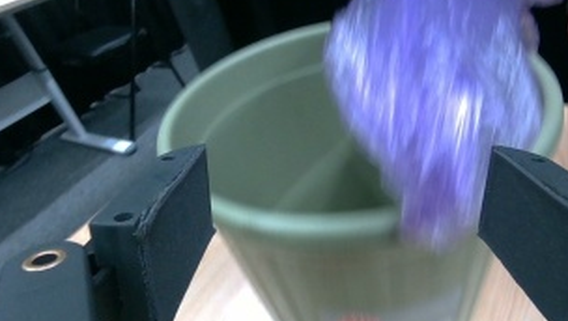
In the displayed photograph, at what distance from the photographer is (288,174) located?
1.104 ft

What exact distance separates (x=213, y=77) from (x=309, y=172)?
11.6cm

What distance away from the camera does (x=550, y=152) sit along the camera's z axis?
15.7 centimetres

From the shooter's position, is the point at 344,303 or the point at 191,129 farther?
the point at 191,129

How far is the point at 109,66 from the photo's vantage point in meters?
2.169

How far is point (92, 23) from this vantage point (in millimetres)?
2197

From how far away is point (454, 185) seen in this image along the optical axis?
0.457 ft

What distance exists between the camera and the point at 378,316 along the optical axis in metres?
0.195

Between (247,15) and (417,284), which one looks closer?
(417,284)

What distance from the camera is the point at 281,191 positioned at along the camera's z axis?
0.334 meters

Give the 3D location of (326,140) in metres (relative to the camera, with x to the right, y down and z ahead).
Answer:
(0.036, -0.017, 0.341)

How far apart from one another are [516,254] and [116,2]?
8.295ft

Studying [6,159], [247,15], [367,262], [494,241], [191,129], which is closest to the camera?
[494,241]

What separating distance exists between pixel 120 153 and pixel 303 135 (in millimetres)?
1702

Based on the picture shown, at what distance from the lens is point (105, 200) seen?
1.628 m

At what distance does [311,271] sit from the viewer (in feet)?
0.563

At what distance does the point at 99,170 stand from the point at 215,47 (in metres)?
0.757

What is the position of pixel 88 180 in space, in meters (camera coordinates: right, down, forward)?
(-0.819, 0.083, 1.761)

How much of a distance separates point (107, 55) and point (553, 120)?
187.4cm

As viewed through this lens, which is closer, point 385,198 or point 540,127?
point 540,127

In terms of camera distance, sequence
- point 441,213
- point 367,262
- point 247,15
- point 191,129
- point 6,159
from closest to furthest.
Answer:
point 441,213
point 367,262
point 191,129
point 247,15
point 6,159

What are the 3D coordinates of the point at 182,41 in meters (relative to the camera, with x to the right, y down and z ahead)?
(-0.599, -0.705, 2.453)

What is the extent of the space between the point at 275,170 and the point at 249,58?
0.090 meters
